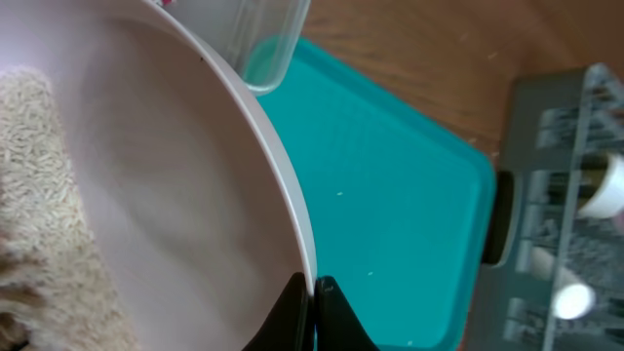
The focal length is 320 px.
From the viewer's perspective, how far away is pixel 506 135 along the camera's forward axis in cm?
51.8

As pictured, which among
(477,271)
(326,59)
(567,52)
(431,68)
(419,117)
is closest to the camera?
(326,59)

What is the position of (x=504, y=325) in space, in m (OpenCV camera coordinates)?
(0.279, 0.216, 0.456)

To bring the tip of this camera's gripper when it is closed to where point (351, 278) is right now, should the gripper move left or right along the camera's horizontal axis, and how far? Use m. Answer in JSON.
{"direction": "right", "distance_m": 0.045}

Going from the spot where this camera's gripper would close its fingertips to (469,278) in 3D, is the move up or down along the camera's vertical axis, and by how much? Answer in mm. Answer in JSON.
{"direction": "down", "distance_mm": 118}

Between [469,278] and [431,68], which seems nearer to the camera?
[431,68]

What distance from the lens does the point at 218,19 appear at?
28.2 cm

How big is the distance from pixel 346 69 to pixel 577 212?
0.46 meters

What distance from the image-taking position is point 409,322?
0.42 meters

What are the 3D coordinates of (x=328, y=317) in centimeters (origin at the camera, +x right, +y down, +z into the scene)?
(0.3, 3.0, 6.6)

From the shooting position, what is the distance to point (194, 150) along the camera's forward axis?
0.13 meters

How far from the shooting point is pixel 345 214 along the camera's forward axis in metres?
0.36

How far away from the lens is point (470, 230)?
1.566ft

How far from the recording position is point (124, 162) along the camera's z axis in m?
0.14

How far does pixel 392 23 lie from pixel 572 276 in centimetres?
41.7

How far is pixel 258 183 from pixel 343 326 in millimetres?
60

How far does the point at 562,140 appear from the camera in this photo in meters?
0.45

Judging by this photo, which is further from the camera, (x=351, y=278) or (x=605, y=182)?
(x=605, y=182)

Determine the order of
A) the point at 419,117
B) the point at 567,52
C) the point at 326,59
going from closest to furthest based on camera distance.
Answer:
the point at 326,59 → the point at 419,117 → the point at 567,52

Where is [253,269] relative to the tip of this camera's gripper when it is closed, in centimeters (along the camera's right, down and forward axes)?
(-2.2, 0.2, 2.7)

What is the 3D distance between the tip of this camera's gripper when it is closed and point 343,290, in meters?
0.28

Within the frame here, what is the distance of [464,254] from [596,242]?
0.36m

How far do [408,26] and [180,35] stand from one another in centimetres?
37.9

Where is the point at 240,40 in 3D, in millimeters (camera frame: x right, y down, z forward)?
(-66, -125, 289)

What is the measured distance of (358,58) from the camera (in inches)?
14.42

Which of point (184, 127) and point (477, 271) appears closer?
point (184, 127)

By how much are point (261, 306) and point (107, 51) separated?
11.4cm
